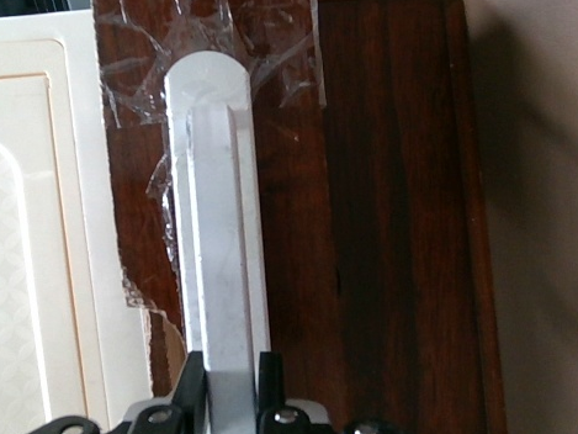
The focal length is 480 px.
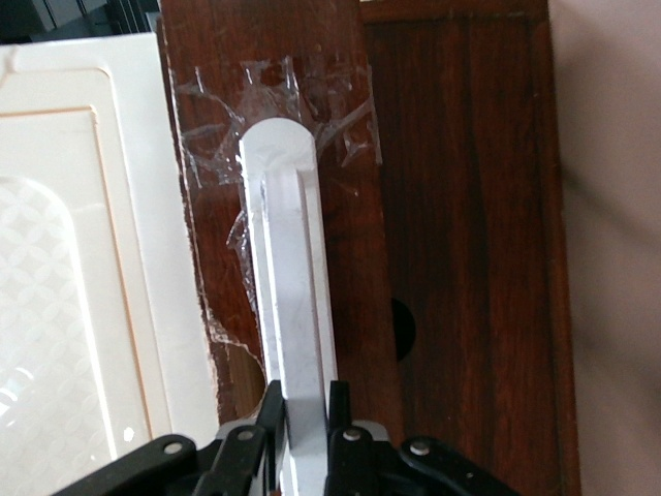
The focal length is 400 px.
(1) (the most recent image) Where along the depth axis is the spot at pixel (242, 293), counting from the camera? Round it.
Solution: 0.17 m from the camera.
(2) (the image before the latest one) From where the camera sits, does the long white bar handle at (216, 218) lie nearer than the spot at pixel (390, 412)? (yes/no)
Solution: yes
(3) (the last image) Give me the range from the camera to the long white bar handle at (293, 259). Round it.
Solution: Looks like 0.14 m.
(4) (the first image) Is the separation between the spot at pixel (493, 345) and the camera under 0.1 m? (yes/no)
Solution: no
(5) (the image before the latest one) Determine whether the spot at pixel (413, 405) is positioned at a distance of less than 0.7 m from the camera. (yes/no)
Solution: yes
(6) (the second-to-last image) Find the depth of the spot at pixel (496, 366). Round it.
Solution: It's roughly 0.31 m from the lens.
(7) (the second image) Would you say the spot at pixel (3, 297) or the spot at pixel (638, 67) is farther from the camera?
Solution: My answer is the spot at pixel (3, 297).
